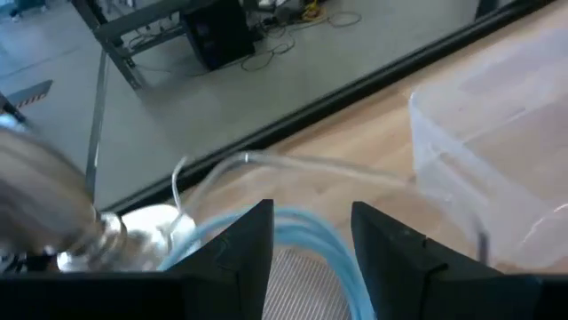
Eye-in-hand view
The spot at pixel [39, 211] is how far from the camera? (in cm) It's roughly 16.3 centimeters from the lens.
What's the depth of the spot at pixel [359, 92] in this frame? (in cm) About 37.4 centimeters from the camera.
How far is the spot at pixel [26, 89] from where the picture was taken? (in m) Depth: 3.227 meters.
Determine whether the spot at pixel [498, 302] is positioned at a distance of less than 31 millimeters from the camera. No.
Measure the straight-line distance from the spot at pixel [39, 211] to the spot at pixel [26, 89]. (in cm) I'd say 424.8 centimeters.
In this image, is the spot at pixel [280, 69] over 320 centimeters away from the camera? No.
